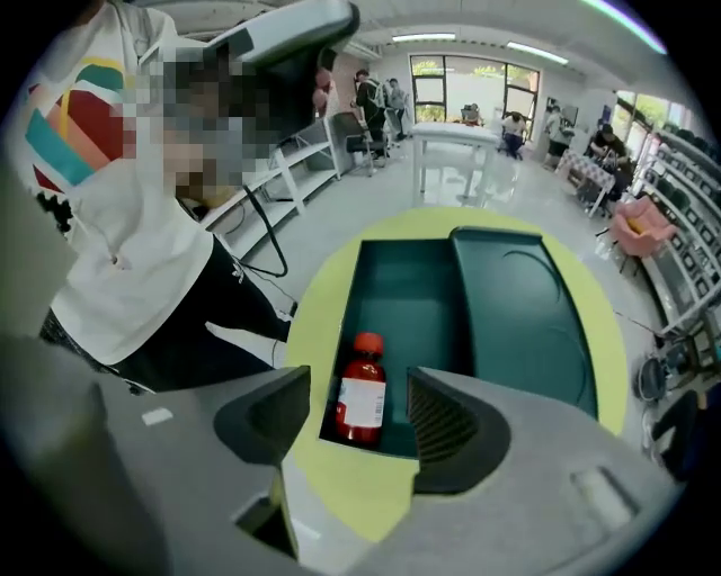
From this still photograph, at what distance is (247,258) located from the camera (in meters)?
0.973

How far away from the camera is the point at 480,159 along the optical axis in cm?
80.3

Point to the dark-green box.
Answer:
(417, 303)

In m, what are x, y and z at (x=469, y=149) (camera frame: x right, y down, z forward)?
(0.714, -0.874, 0.794)

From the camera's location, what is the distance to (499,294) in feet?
0.510

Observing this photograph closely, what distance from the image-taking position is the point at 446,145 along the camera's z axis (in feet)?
2.775

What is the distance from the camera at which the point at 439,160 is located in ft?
3.083

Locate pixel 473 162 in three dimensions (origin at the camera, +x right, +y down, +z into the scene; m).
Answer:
(0.763, -0.808, 0.841)

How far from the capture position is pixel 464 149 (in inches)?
31.68

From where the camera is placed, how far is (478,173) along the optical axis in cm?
93.6

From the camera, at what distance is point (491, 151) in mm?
704
